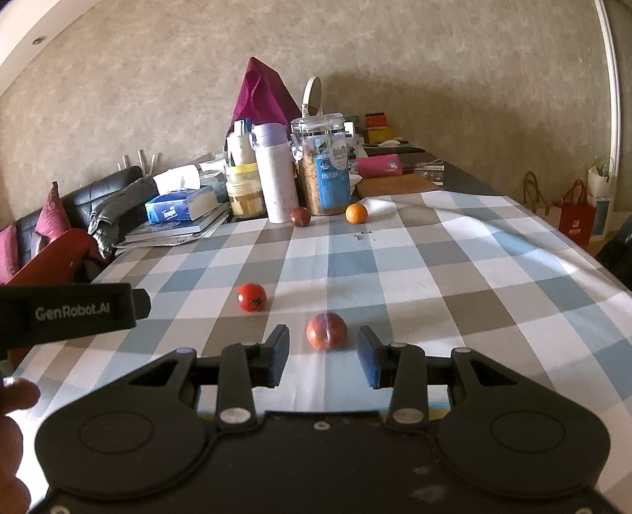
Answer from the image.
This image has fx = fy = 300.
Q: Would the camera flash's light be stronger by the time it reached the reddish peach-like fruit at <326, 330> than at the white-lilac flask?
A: Yes
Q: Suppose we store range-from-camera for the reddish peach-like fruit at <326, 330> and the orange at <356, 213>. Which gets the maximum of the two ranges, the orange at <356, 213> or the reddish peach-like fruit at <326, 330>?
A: The orange
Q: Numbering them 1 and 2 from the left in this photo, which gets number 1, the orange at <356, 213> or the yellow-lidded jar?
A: The yellow-lidded jar
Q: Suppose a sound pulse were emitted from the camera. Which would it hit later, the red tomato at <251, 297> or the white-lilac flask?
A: The white-lilac flask
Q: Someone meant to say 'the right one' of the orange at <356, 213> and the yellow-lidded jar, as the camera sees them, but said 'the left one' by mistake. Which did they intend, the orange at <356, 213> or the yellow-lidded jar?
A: The orange
